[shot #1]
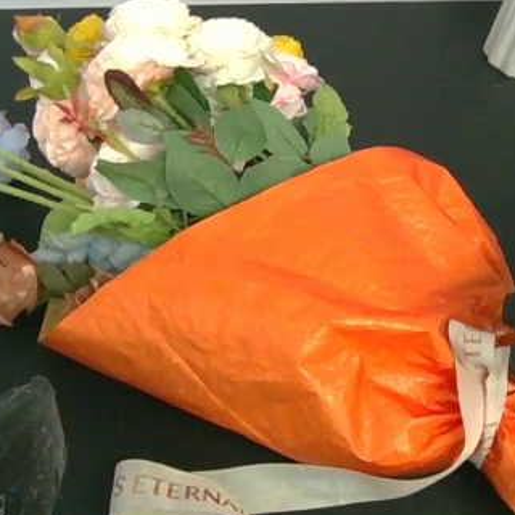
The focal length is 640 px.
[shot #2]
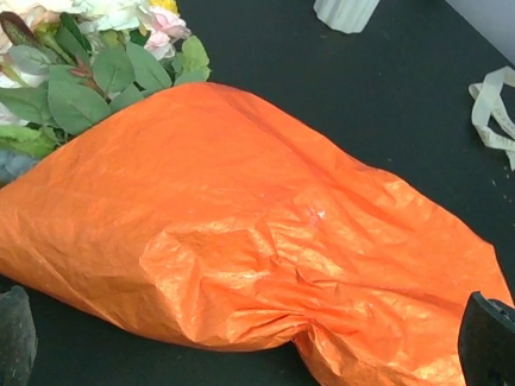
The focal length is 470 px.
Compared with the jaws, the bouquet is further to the left in the image.
